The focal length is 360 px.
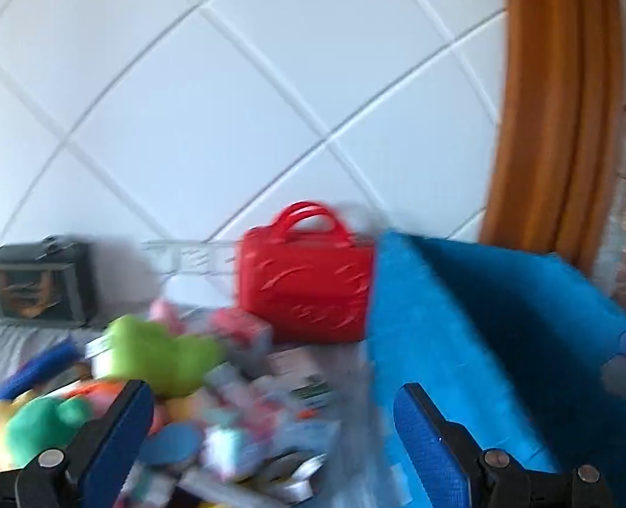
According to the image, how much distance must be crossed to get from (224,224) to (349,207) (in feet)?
0.989

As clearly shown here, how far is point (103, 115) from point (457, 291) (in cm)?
84.3

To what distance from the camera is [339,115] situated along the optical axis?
0.786m

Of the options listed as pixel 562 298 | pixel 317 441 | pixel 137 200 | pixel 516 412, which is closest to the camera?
pixel 516 412

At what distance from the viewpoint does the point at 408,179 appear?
2.872ft

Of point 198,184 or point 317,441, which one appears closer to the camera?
point 317,441

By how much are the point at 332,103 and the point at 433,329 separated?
0.581 metres

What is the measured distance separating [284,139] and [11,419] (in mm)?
738

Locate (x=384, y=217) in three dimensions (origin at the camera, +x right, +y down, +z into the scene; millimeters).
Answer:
(183, -94, 902)

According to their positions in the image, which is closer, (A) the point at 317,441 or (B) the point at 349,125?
(A) the point at 317,441

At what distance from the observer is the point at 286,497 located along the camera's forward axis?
15.63 inches

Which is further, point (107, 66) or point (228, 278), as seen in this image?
point (228, 278)

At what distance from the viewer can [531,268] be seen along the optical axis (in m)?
0.675

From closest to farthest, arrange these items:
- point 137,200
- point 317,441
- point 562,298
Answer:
point 317,441, point 562,298, point 137,200

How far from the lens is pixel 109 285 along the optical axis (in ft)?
2.688

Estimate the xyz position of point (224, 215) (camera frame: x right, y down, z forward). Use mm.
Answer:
(-204, -93, 822)

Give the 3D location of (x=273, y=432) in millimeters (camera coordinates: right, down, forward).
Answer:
(-52, 251, 461)

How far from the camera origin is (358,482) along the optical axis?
0.466 m

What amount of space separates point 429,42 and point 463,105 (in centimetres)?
18.2

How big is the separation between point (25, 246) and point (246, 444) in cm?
75.5

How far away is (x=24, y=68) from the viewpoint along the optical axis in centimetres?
56.4

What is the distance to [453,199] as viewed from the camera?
3.017 ft

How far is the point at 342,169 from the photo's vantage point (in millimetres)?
836
